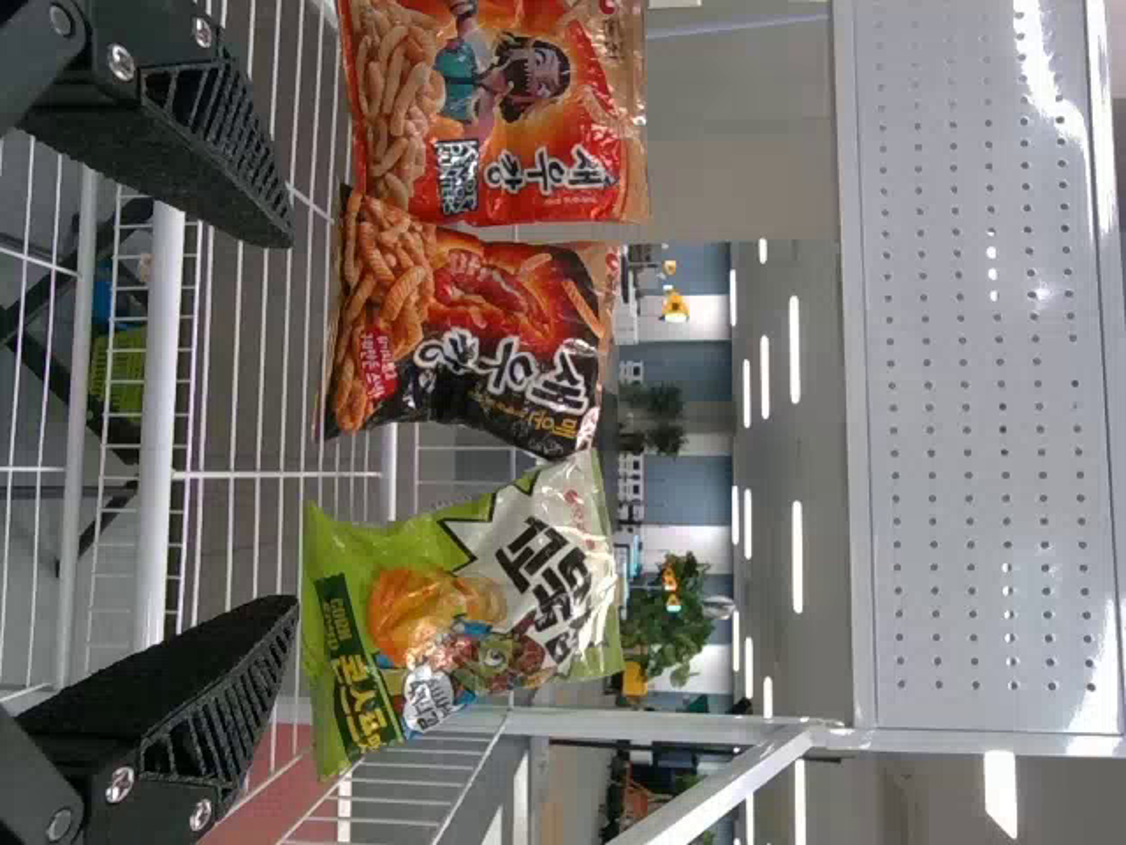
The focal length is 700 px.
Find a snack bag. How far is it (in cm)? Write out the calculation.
Location: (498, 110)
Edges: (354, 112), (643, 112)
Apparent size = 643 − 354 = 289 px
Actual size ≈ 20.0 cm
Depth = focal length × actual size / apparent size = 700 × 20.0 / 289 = 48.4 cm
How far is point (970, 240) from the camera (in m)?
0.499
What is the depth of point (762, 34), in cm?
154.8
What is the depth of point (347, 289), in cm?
44.1
